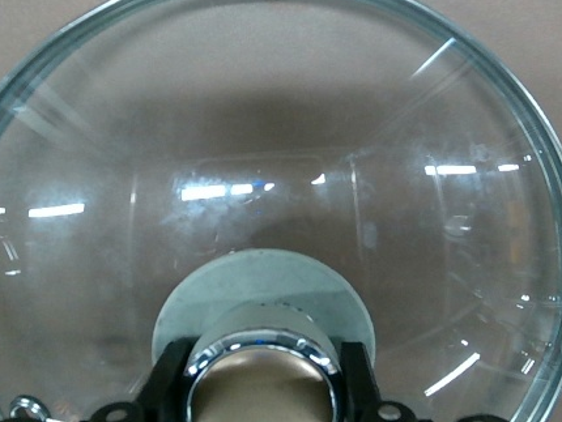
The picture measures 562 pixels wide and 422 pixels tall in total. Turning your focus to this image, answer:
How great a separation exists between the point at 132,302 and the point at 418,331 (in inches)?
4.88

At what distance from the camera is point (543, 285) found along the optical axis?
0.205 m

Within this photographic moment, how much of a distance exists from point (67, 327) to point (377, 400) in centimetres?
15.3

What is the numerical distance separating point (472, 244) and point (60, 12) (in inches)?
7.38

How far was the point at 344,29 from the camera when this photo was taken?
185 millimetres

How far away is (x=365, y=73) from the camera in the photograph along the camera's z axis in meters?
0.191

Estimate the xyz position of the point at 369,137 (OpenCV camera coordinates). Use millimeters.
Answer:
(35, -29, 201)

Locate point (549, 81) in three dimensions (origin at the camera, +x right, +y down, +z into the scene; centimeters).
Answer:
(10.4, -5.0, 19.0)

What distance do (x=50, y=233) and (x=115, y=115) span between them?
2.27 inches

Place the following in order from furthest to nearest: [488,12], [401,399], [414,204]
1. [401,399]
2. [414,204]
3. [488,12]

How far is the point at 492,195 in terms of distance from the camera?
0.658 feet

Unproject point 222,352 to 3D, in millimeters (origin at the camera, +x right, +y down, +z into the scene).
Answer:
(-15, 36, 134)

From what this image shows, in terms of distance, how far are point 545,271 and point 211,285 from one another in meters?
0.136

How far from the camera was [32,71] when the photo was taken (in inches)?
7.13

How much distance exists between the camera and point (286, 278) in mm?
159

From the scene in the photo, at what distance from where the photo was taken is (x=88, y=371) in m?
0.231

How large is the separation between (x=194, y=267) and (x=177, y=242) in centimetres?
1.3

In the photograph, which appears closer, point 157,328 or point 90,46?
point 157,328

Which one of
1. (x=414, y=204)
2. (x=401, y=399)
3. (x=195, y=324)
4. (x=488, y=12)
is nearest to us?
(x=195, y=324)

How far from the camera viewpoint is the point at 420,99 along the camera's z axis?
19.3 centimetres

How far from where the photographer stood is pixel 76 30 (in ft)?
0.587

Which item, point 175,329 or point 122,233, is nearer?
point 175,329
